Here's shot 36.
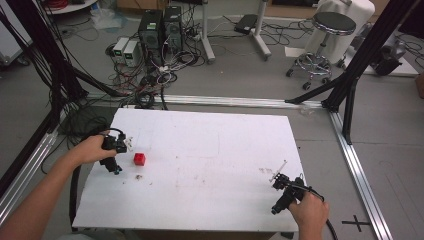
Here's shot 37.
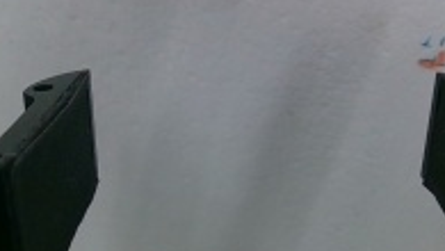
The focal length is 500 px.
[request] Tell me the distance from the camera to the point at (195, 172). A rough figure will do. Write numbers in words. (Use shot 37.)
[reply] Seventeen centimetres.
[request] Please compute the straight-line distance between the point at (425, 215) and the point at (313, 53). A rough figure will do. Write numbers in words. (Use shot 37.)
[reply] Seven centimetres.
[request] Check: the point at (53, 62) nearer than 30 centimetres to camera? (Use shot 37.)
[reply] Yes.
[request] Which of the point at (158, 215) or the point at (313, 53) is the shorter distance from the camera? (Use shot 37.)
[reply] The point at (313, 53).
